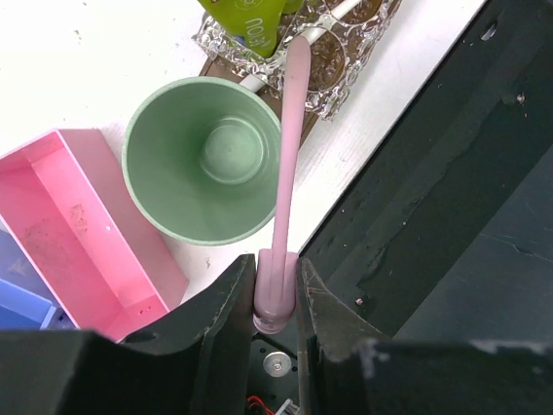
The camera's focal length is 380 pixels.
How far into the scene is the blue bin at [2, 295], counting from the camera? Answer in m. The blue bin at [2, 295] sits about 0.365 m away.
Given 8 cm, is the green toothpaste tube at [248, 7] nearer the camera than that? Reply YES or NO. NO
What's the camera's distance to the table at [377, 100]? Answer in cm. Somewhere near 34.8 cm.
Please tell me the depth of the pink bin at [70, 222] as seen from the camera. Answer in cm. About 35.7 cm from the camera.
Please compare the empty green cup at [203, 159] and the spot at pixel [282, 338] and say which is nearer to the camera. It looks like the empty green cup at [203, 159] is nearer.
